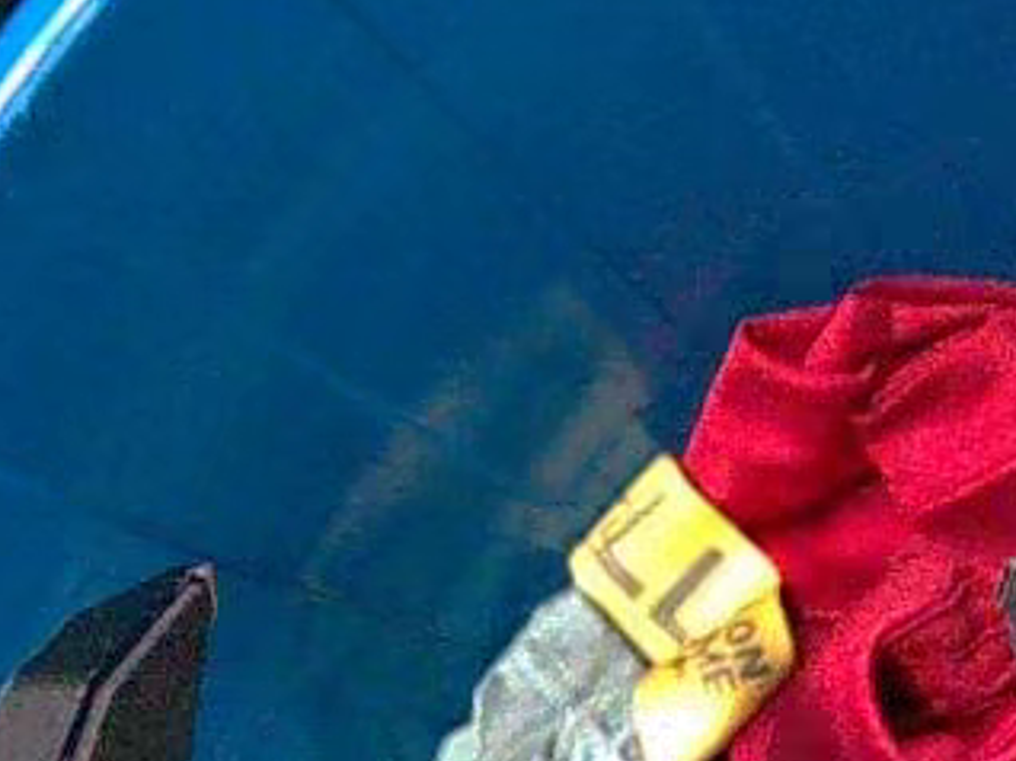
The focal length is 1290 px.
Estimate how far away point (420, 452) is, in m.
0.244
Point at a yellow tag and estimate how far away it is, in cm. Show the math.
Location: (669, 567)
Endpoints: (626, 637), (779, 580)
Size in pixels = sqrt((779 - 626)**2 + (637 - 580)**2) = 163 px
Physical size ~ 3.1 cm
Depth = focal length * physical size / size in pixels = 1290 * 3.1 / 163 = 24.5 cm
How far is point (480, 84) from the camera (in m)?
0.192
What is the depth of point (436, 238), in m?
0.212
